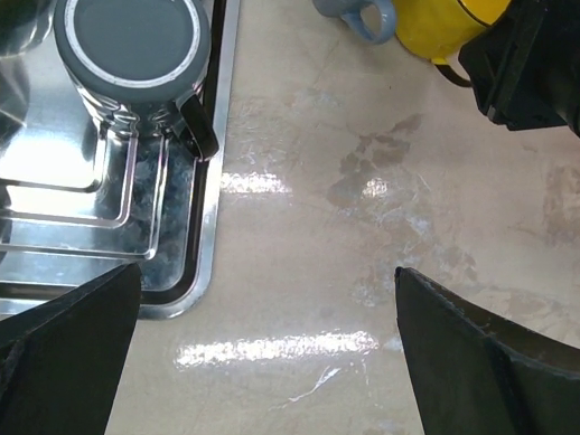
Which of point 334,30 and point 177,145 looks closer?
point 177,145

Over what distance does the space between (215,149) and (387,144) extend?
0.159m

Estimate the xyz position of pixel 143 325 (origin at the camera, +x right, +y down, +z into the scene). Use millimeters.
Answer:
(-106, 79, 318)

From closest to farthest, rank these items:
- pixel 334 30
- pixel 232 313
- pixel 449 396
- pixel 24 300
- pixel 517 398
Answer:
pixel 517 398
pixel 449 396
pixel 24 300
pixel 232 313
pixel 334 30

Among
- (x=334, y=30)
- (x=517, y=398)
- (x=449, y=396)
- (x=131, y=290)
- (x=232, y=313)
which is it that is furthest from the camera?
(x=334, y=30)

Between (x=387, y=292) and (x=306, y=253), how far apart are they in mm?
81

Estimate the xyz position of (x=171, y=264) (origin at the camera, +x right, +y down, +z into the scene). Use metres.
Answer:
(-0.087, 0.035, 0.323)

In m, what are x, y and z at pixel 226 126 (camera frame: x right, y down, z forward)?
(-0.049, -0.070, 0.335)

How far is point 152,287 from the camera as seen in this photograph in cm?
31.9

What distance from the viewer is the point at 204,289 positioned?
1.048 ft

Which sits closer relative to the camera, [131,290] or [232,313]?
[131,290]

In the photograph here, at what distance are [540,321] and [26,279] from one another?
44.0 cm

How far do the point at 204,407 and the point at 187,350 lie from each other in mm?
45

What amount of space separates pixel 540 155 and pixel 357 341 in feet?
0.838

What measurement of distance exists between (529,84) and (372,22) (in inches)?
5.32

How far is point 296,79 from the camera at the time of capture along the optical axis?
354mm

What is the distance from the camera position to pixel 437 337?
0.109m

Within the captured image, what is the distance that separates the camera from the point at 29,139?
0.300 meters

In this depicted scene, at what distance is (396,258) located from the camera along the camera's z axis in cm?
37.6

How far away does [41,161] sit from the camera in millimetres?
301

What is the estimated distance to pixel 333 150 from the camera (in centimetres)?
36.2

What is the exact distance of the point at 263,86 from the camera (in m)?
0.346

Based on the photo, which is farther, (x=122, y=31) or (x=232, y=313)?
(x=232, y=313)
